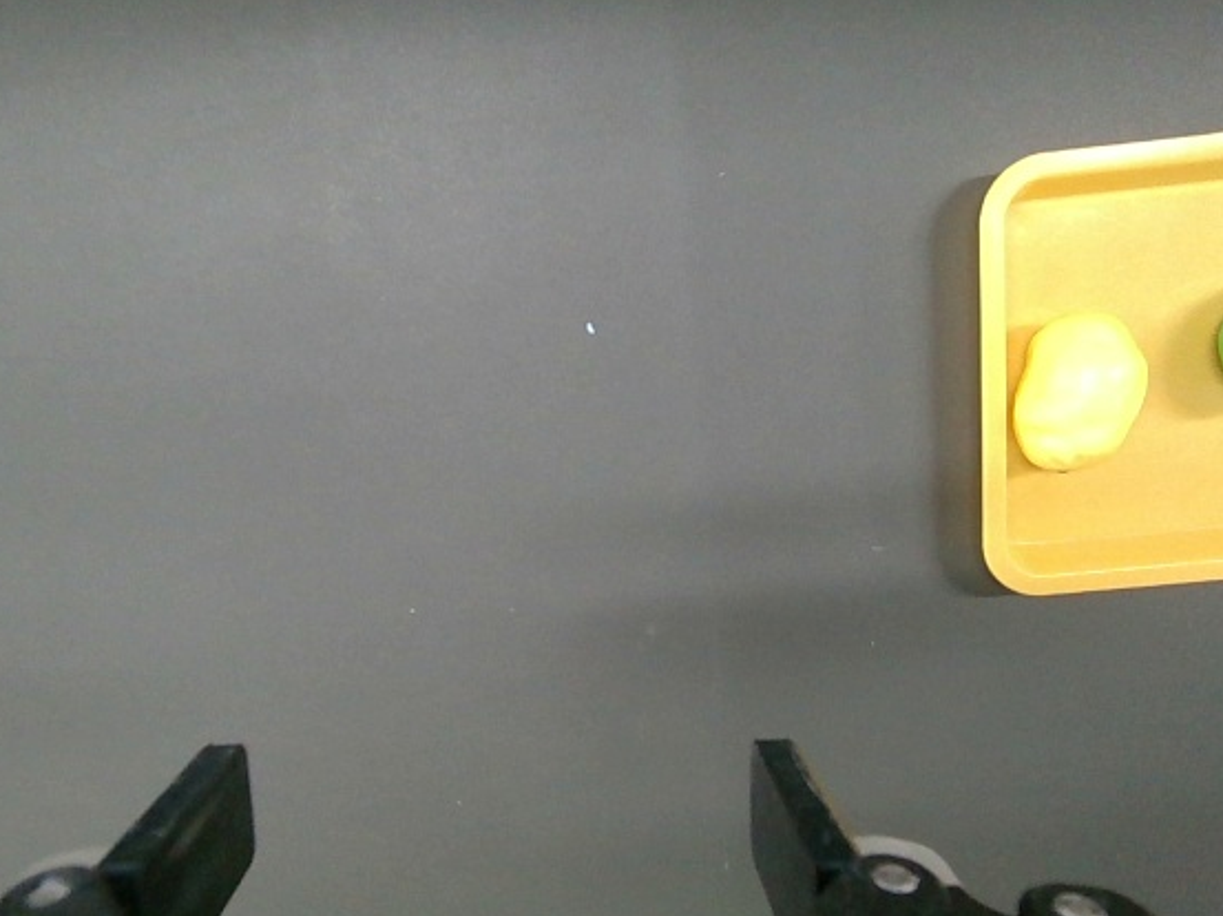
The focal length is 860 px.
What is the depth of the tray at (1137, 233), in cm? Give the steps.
Actual size ≈ 26.3 cm
Edges: (1119, 144), (1119, 587)
Apparent size = 587 - 144 = 443 px
Depth = focal length * actual size / apparent size = 860 * 26.3 / 443 = 51.1 cm
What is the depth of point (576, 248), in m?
0.527
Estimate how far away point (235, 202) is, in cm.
52.9
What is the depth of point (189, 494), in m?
0.567
